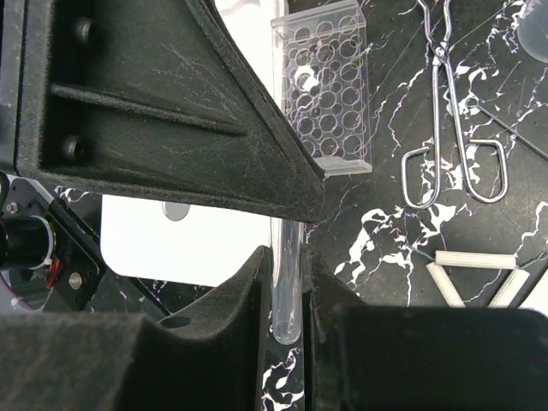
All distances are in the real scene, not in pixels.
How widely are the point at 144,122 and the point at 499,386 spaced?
100 mm

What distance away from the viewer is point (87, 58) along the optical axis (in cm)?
9.7

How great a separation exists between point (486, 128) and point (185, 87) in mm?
248

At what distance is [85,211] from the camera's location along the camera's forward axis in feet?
1.510

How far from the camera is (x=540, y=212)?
0.249m

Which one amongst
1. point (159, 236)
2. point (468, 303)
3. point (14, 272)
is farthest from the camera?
point (14, 272)

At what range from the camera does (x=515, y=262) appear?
0.835 ft

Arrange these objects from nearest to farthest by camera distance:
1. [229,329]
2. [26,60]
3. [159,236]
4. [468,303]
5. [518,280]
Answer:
[229,329] < [26,60] < [518,280] < [468,303] < [159,236]

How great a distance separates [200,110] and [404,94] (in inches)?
9.38

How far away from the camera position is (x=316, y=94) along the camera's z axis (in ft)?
1.083

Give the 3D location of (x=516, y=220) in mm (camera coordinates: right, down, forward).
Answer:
(177, 11, 256)

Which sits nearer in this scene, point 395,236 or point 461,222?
point 461,222

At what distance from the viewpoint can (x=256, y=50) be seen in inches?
13.63

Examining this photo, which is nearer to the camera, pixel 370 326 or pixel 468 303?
pixel 370 326

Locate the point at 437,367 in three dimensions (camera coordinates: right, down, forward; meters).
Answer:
(0.014, 0.014, 0.030)

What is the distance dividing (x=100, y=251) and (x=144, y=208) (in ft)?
0.324

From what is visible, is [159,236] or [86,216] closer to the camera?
[159,236]

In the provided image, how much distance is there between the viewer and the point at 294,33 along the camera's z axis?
0.343 meters

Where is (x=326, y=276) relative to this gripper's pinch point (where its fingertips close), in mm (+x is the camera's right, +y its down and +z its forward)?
(10, 1, -44)

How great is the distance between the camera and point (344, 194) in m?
0.316

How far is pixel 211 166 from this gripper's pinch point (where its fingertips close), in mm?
54

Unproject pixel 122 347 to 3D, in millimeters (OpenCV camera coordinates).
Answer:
(-13, 13, 34)

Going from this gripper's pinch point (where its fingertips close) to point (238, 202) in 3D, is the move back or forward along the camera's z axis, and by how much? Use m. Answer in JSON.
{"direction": "back", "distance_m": 0.035}

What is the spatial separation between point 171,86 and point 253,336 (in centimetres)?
6.9

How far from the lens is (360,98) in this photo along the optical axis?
12.23 inches

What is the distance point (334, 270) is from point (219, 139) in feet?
0.760

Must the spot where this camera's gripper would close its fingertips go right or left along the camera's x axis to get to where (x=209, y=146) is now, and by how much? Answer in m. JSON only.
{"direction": "left", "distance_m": 0.023}
